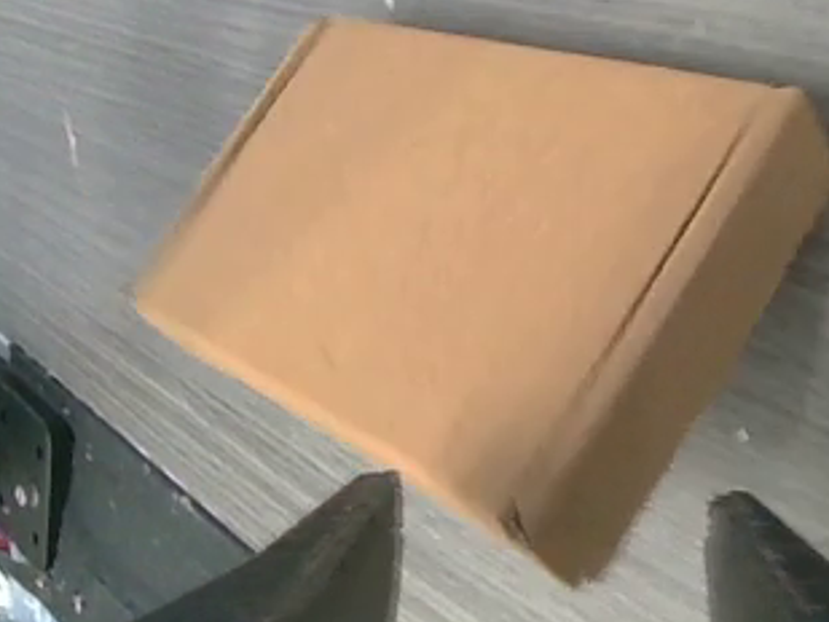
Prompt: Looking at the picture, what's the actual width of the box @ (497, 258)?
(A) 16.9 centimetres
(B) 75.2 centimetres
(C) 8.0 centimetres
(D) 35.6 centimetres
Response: (C) 8.0 centimetres

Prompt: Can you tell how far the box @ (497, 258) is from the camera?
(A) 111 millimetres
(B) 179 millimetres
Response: (B) 179 millimetres

